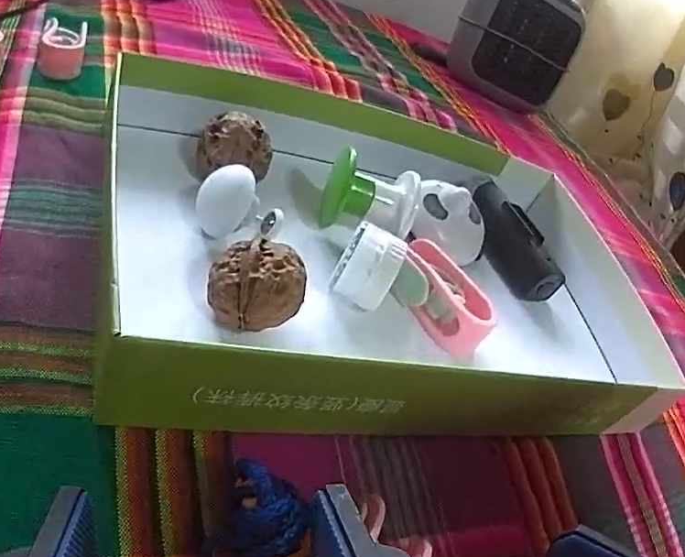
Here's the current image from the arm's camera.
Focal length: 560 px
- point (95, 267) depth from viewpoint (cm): 16.1
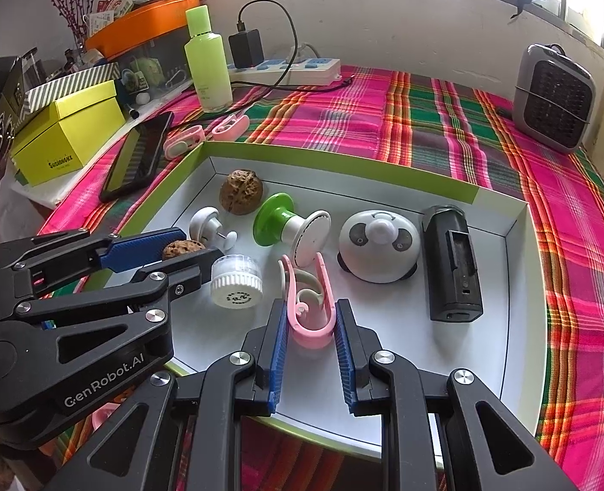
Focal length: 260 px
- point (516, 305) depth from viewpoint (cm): 10.7
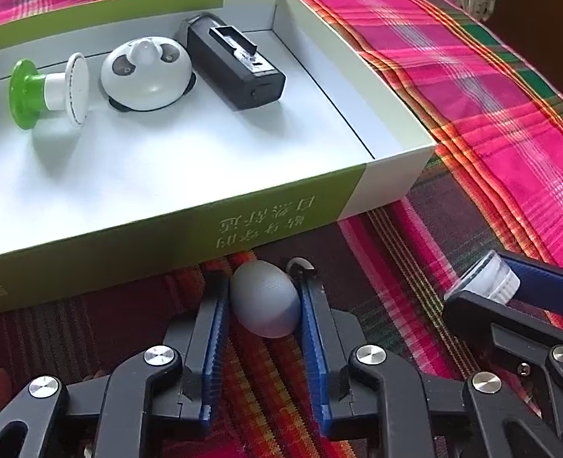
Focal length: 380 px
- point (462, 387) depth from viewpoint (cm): 7.4
